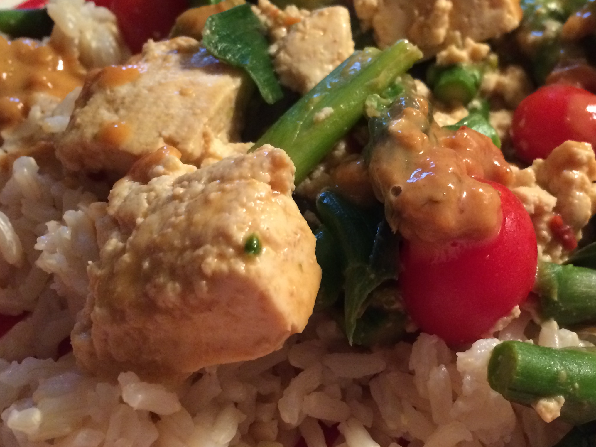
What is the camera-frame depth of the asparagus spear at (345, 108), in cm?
16.2
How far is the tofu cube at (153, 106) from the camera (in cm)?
17.1
